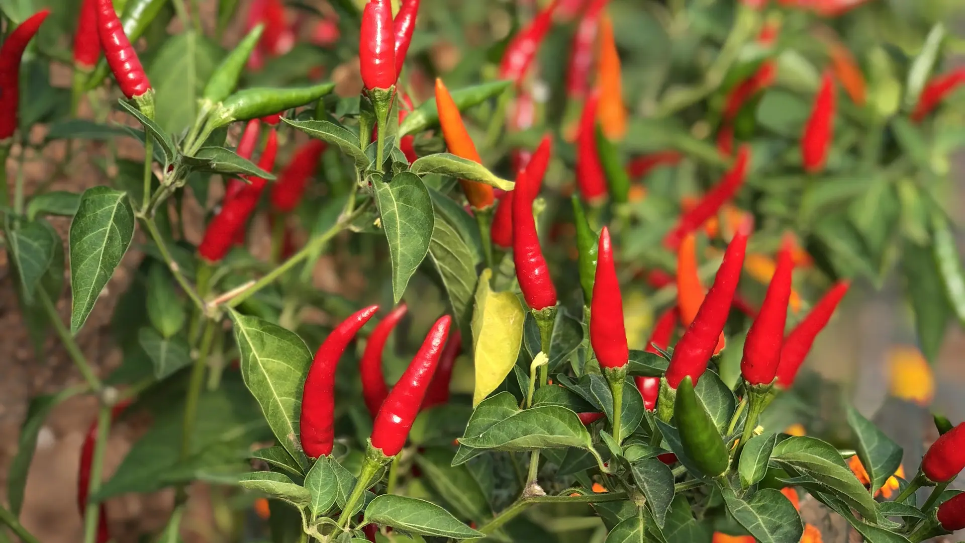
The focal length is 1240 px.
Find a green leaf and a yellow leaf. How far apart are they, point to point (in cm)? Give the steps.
Green leaf: pixel (273, 375), depth ~ 40.8 cm
Yellow leaf: pixel (496, 334), depth ~ 39.2 cm
Difference in the image plane ~ 7.4 cm
Depth difference = 40.8 - 39.2 = 1.6 cm
Distance = sqrt(difference in the image plane**2 + depth difference**2) = sqrt(7.4**2 + 1.6**2) = 7.6 cm
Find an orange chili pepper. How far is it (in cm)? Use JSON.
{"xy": [461, 146], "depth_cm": 42.5}
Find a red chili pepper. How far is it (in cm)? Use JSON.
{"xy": [709, 315], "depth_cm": 37.4}
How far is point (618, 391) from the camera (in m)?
0.373
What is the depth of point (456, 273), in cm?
42.3
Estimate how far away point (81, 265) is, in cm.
38.2
